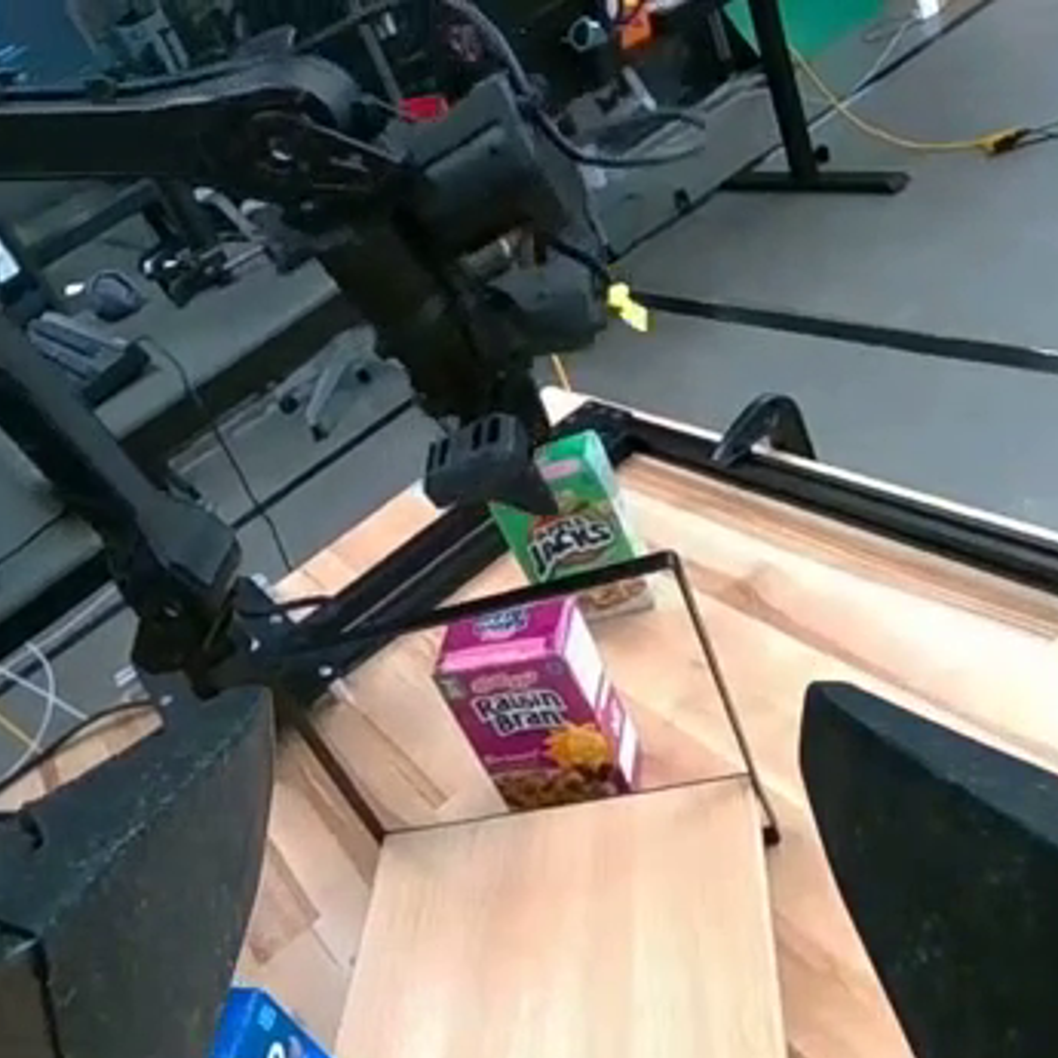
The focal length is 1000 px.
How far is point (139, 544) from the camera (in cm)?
64.3
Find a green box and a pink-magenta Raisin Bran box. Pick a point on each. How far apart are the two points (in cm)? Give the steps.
Green box: pixel (568, 541), depth ~ 64.1 cm
Pink-magenta Raisin Bran box: pixel (519, 673), depth ~ 49.6 cm
Difference across the image ~ 7.8 cm
Depth difference = 64.1 - 49.6 = 14.5 cm
Straight-line distance = sqrt(difference across the image**2 + depth difference**2) = sqrt(7.8**2 + 14.5**2) = 16.5 cm
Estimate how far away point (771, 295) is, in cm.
314.2
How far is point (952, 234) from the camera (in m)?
2.972
